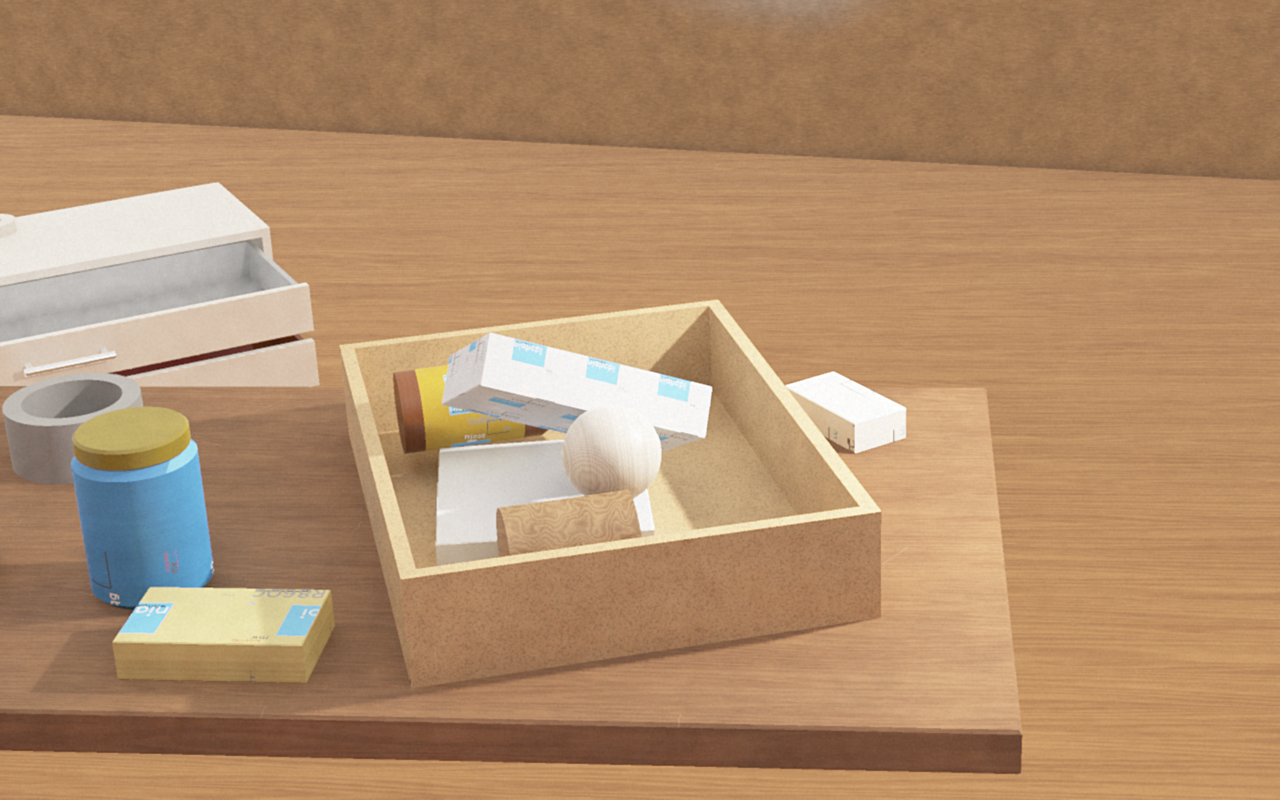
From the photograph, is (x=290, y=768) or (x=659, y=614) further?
(x=290, y=768)

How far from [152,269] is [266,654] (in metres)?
2.068

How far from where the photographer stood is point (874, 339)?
13.016ft

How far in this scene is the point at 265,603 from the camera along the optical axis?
52.57 inches

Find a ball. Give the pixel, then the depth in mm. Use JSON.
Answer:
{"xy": [611, 451], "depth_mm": 1382}

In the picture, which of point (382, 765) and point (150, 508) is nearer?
point (150, 508)

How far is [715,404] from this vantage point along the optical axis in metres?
1.661

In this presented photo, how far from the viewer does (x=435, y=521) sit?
1.489 meters

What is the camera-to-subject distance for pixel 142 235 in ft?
10.735

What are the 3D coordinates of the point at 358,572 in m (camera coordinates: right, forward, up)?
(-0.191, 1.429, -0.117)

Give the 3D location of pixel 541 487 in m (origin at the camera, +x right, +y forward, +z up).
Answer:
(-0.069, 1.486, -0.062)

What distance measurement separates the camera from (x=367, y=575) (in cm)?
142.4

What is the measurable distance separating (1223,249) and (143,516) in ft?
11.068

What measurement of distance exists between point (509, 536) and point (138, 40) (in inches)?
178.01

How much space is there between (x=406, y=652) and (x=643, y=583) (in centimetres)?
15.1

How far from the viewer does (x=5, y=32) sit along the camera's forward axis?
568.5cm

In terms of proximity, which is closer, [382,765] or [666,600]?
[666,600]

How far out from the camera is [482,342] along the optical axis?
141.8 cm
